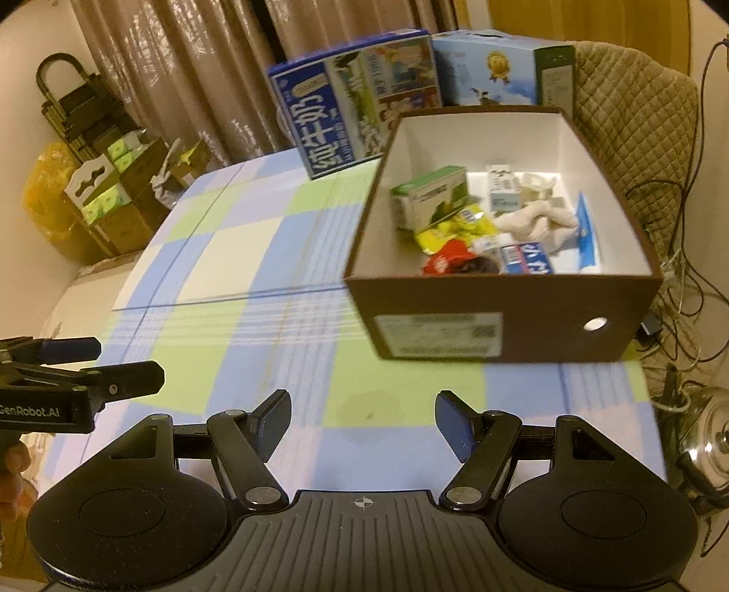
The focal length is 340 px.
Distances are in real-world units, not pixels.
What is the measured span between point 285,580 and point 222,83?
188.5 centimetres

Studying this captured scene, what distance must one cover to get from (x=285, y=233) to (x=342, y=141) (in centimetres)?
20.5

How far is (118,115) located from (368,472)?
230.5 cm

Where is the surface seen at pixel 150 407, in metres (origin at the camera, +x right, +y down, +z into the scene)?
(-0.277, 0.140, 0.364)

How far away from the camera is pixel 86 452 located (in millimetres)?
335

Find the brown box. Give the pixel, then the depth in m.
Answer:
(501, 328), 0.258 m

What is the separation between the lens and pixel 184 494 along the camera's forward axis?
50 millimetres

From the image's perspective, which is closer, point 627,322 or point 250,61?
point 627,322

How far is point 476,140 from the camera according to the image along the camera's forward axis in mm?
464

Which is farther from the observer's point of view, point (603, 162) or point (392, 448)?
point (603, 162)

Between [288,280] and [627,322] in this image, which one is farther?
[288,280]

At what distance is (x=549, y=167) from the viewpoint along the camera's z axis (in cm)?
46.1

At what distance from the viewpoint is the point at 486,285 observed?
22.6cm

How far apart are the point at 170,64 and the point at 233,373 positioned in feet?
5.873

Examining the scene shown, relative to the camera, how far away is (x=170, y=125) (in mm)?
1553

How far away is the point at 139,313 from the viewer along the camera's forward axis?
0.505 metres

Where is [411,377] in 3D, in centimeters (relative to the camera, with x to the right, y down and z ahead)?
(4.4, 7.7, 31.6)

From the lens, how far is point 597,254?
1.004 ft
